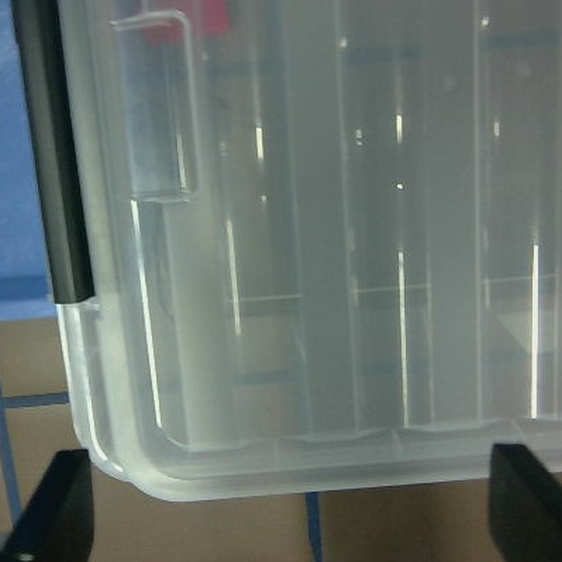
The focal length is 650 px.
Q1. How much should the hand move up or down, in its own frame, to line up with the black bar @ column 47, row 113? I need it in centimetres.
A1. 9.2 centimetres up.

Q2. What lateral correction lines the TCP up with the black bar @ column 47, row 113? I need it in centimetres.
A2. 9.6 centimetres to the left.

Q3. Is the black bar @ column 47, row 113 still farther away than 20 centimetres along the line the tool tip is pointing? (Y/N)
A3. N.

